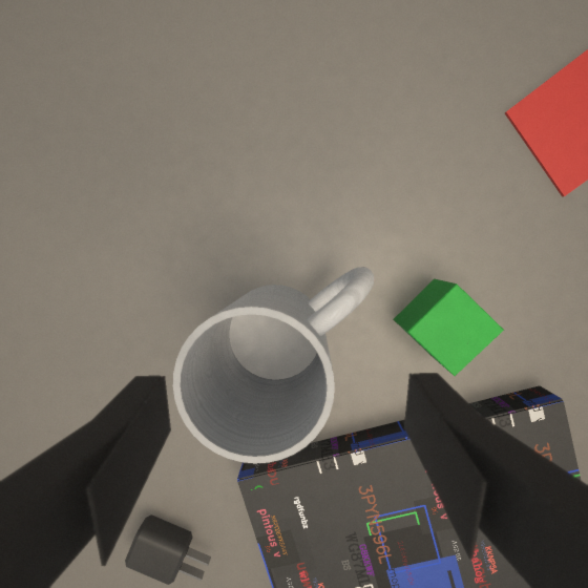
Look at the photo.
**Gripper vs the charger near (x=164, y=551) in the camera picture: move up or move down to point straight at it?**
down

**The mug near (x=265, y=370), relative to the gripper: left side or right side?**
left

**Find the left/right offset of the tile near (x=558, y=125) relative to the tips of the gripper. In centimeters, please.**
16.1 cm right

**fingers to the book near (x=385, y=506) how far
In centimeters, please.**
17.0 cm

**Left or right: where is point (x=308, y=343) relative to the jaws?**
right

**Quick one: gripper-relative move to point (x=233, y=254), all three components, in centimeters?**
3.5 cm left, 1.9 cm up, 14.0 cm forward

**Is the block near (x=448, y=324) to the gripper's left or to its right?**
right

